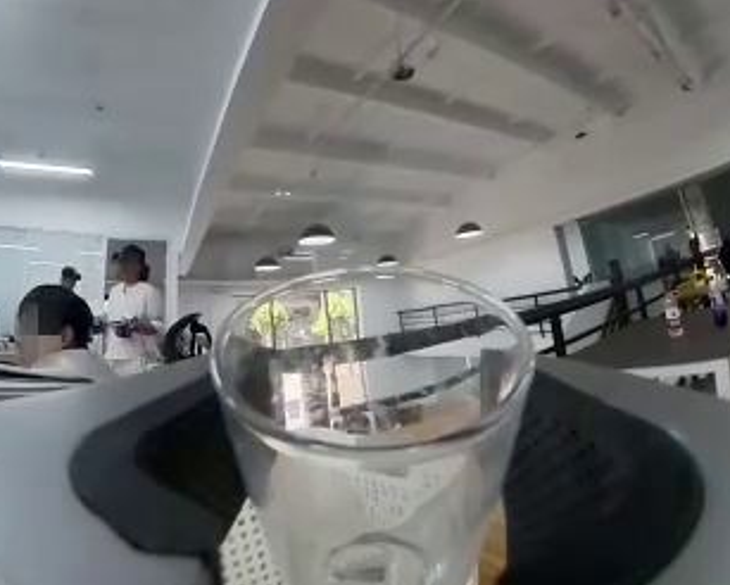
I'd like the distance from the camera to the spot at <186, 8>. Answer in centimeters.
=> The spot at <186, 8> sits about 219.9 cm away.
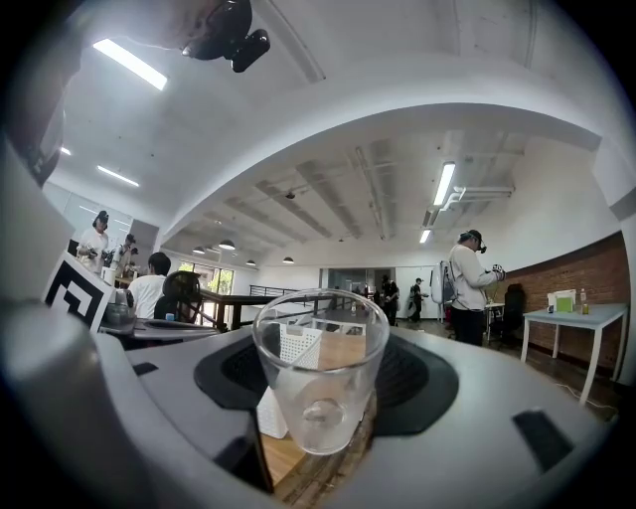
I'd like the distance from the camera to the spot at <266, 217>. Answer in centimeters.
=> The spot at <266, 217> sits about 536.7 cm away.
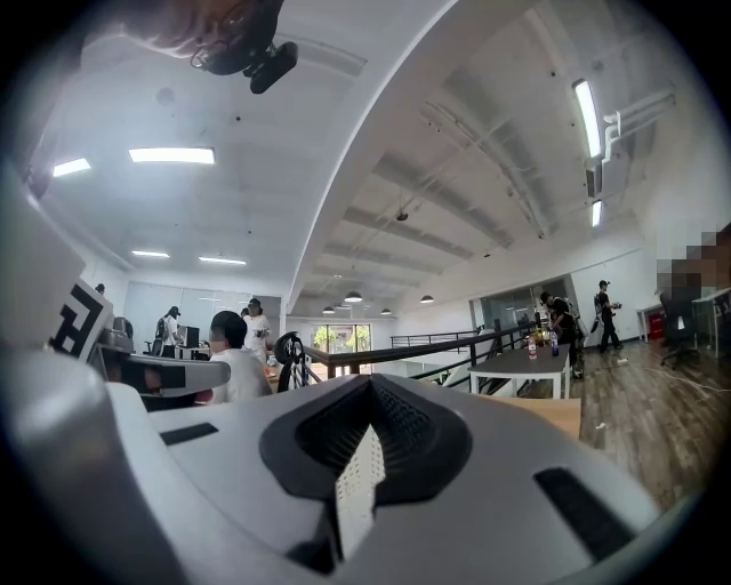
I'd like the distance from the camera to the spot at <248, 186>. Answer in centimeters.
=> The spot at <248, 186> sits about 245.5 cm away.
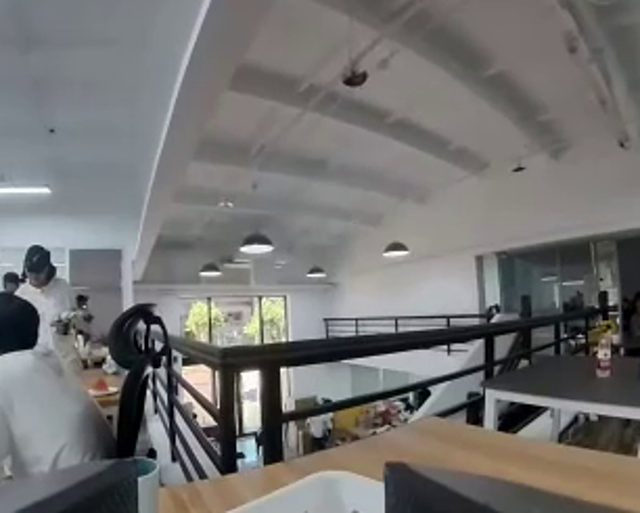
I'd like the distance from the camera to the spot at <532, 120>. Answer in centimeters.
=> The spot at <532, 120> sits about 408.3 cm away.
